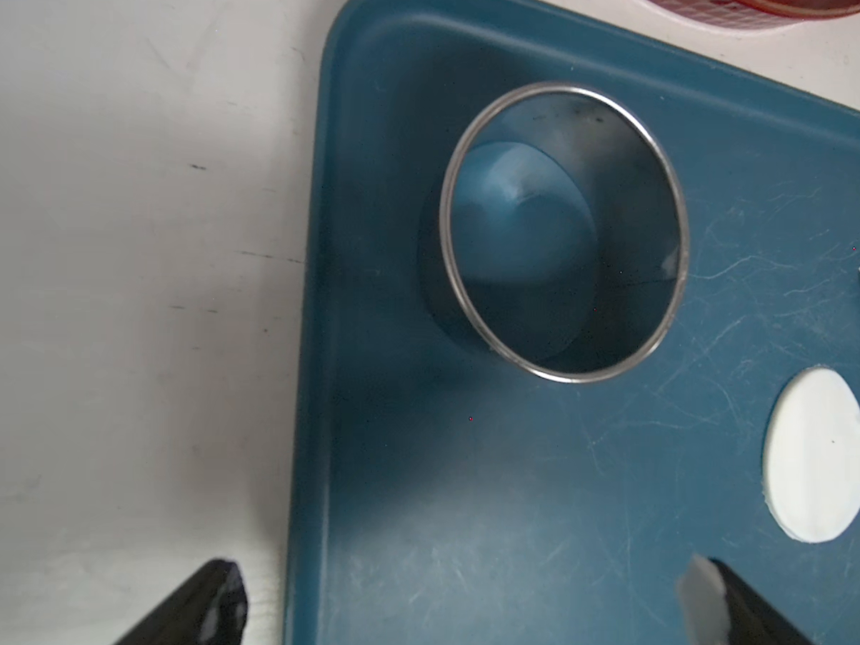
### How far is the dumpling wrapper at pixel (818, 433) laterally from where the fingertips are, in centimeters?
Right by 14.7cm

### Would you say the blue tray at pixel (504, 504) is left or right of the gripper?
Right

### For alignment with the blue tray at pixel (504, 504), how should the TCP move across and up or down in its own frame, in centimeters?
Right by 1.1cm, down by 3.2cm

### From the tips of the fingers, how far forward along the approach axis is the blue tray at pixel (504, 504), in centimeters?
Approximately 4.6cm

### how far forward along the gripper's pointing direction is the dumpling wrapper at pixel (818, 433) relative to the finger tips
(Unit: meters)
Approximately 0.096m

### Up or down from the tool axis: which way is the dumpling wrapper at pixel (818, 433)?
Down

